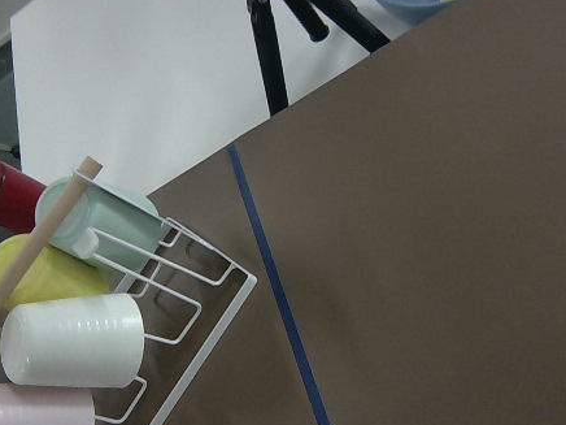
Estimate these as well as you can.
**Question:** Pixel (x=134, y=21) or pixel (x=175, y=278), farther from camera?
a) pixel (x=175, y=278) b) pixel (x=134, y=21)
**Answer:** b)

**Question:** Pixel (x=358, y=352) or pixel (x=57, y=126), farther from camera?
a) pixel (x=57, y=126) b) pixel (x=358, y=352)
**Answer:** a)

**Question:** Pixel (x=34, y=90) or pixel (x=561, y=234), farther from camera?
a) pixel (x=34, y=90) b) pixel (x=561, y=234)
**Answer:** a)

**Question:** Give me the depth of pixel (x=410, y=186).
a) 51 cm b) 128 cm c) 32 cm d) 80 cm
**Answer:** a)

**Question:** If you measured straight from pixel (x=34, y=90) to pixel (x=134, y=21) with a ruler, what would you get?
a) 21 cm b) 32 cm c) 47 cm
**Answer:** a)

